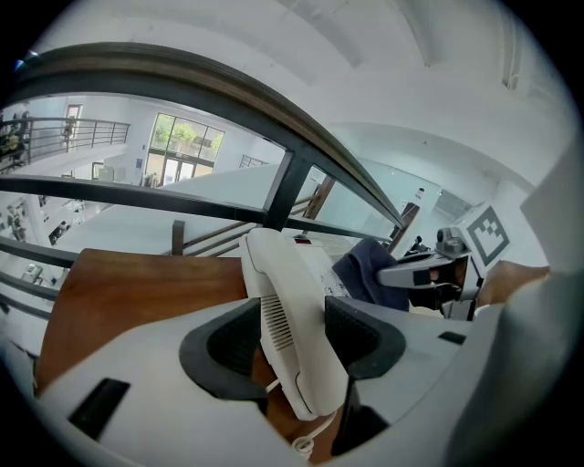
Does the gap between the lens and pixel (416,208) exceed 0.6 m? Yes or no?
yes
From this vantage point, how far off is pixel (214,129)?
6.22 m from the camera.
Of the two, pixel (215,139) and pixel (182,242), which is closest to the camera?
Looks like pixel (182,242).
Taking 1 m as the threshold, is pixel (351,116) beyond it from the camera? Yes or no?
yes
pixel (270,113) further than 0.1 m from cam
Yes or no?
yes
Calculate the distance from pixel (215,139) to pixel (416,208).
Estimated: 9.74 m.
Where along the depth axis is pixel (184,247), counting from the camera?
It's about 1.75 m away.
